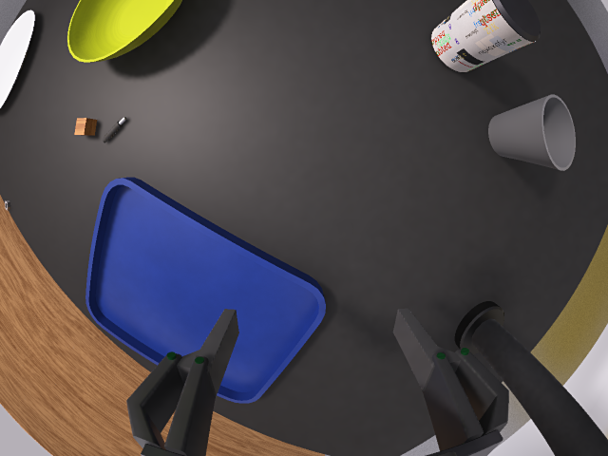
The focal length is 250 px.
If I'm looking through this camera, how far away is the surface at x=313, y=55? A rough figure will do. Answer in a sentence.
The estimated depth of the surface at x=313, y=55 from the camera is 213 millimetres.
If I'm looking through this camera, how far away is the tray at x=190, y=286? A rough figure will do. Answer in a sentence.
The estimated depth of the tray at x=190, y=286 from the camera is 267 millimetres.
Compare the depth of the block at x=85, y=126 and the can at x=483, y=33; which is closer to the camera? Answer in a sentence.
Weighing the block at x=85, y=126 against the can at x=483, y=33 for camera distance, the nearer is the can.
Order the cup at x=528, y=137 and the plug at x=114, y=129 by distance to the camera: which is closest? Answer in a sentence.
Checking the cup at x=528, y=137 against the plug at x=114, y=129, the one with less depth is the cup.
What's the camera's distance to the surface at x=448, y=243? A rough figure will do. Answer in a sentence.
The camera depth at the surface at x=448, y=243 is 265 millimetres.
The surface at x=313, y=55 is how far from the block at x=85, y=126? A rough figure will do. Answer in a sentence.
From the block at x=85, y=126 to the surface at x=313, y=55 it is 279 millimetres.
Check if the bowl at x=116, y=28 is closer to camera than the surface at x=298, y=422.
Yes.
i need the depth for the surface at x=274, y=321
A rough figure will do. Answer in a sentence.
The range from the camera to the surface at x=274, y=321 is 280 millimetres.
